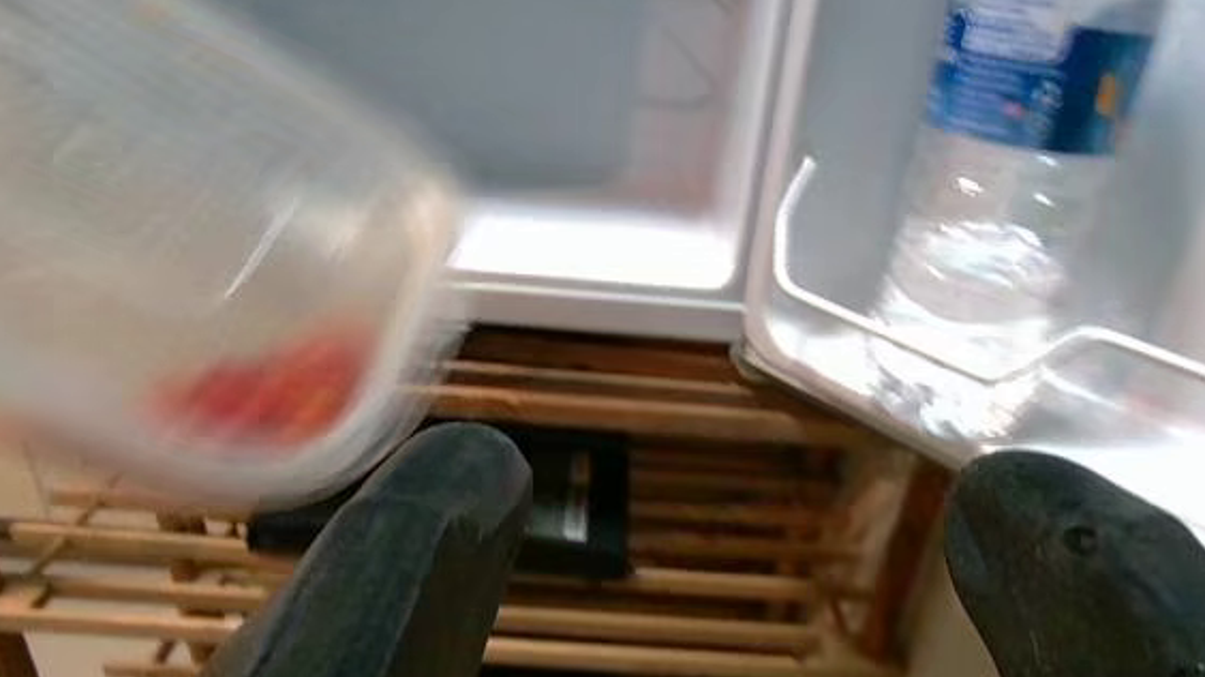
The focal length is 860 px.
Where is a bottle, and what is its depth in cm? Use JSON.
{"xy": [1058, 5], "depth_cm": 23.9}
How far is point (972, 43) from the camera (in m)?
0.246
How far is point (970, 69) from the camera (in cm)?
25.1
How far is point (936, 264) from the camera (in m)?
0.289
